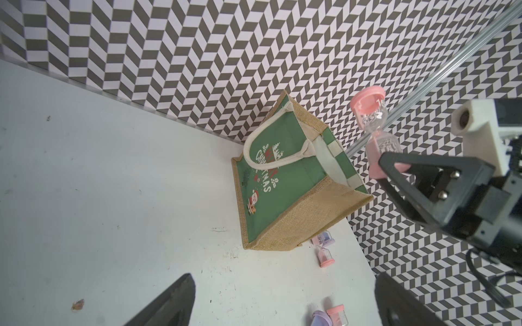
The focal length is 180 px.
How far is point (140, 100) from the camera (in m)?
0.433
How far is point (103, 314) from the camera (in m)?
0.221
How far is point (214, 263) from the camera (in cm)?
33.6
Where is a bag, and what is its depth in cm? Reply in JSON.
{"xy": [300, 187], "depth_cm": 30.6}
